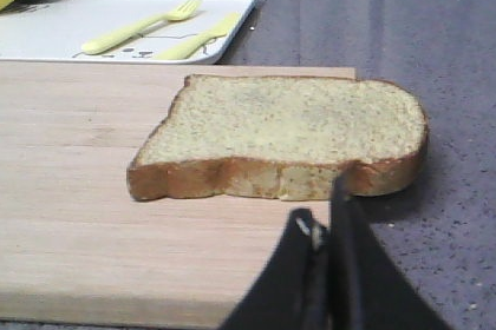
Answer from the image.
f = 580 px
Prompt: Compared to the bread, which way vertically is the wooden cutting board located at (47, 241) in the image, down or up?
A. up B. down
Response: B

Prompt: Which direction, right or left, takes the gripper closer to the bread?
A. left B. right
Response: A

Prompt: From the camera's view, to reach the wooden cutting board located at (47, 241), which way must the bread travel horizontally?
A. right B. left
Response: B

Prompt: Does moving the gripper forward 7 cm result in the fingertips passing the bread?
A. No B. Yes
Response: A

